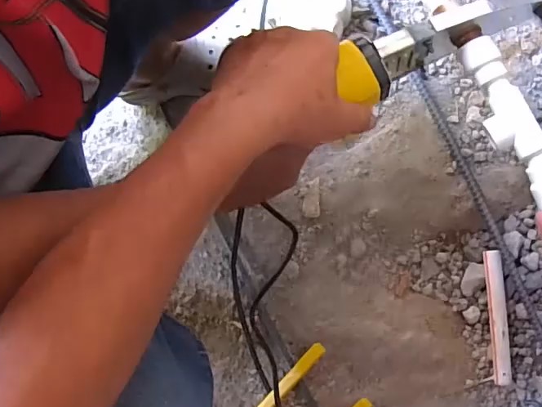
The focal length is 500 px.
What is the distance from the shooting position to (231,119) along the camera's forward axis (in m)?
0.274

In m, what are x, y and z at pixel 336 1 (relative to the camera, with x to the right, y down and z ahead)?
(0.067, -0.238, 0.553)

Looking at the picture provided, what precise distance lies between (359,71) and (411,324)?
31.7cm

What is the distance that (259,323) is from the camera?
1.935ft

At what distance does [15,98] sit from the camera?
0.942ft

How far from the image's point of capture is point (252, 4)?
2.074 feet

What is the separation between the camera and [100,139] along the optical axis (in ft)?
2.312

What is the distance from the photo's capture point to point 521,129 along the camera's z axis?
0.357 m

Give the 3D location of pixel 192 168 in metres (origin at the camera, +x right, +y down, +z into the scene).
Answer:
(-0.041, -0.019, 0.262)

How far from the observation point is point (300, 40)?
12.96 inches

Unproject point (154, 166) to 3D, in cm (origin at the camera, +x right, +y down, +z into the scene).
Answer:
(-6.3, -2.1, 26.8)

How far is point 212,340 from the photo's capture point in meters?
0.630

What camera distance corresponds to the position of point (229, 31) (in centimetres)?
58.8
